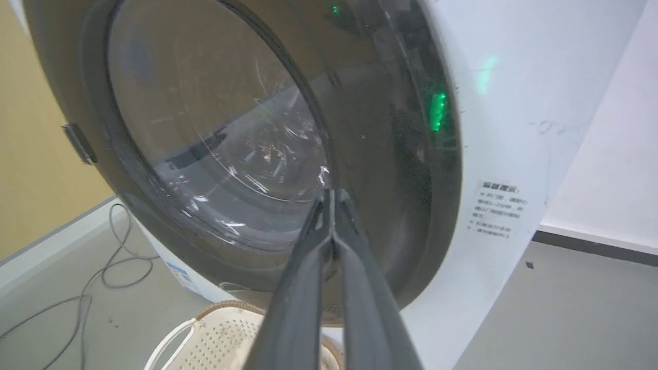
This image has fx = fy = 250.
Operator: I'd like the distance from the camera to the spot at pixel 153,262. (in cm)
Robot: 77.1 cm
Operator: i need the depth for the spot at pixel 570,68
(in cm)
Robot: 13.0 cm
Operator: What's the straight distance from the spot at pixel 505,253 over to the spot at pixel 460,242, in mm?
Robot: 36 mm
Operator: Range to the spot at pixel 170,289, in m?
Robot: 0.690 m
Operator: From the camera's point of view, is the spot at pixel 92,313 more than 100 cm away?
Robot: no
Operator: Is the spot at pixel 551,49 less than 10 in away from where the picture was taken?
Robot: yes
